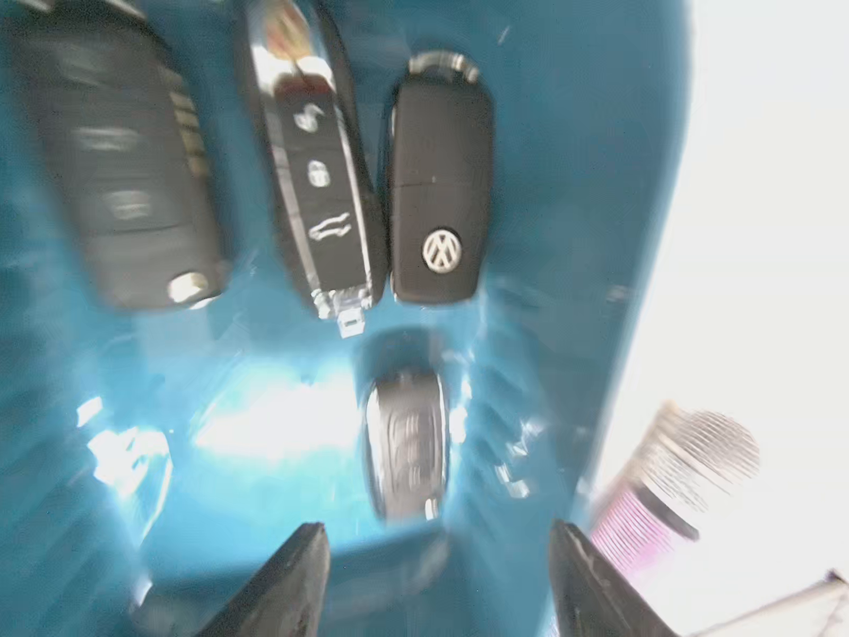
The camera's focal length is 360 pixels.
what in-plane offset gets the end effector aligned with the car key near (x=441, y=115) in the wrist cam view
Right 0.0 cm; up 9.4 cm.
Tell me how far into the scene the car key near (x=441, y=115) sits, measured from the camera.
9.5 cm.
